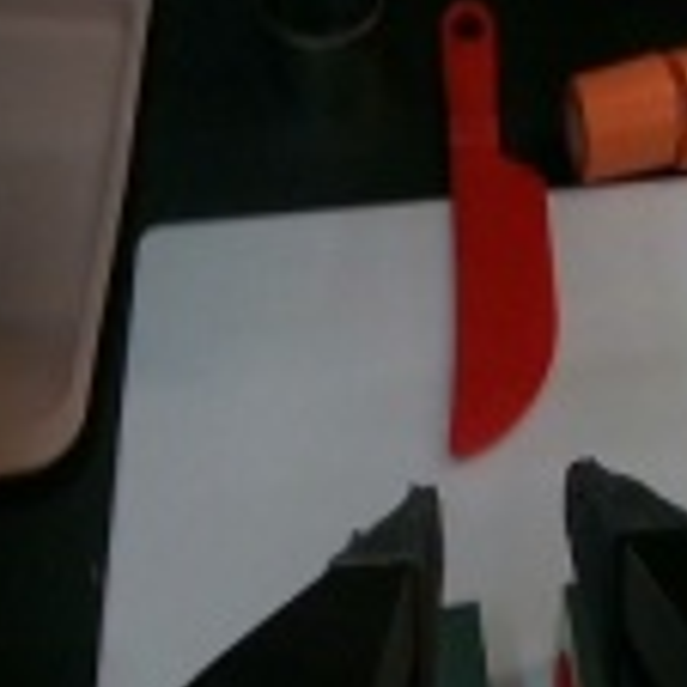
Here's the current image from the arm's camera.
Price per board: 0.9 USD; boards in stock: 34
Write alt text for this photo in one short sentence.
A red knife-shaped utensil lies partly on a white board, with dark gripper fingers in the foreground.
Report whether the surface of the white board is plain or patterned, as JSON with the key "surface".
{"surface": "plain"}
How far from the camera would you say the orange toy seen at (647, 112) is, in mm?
358
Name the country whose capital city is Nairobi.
Kenya
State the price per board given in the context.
0.9 USD
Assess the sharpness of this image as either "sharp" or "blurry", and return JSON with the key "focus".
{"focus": "blurry"}
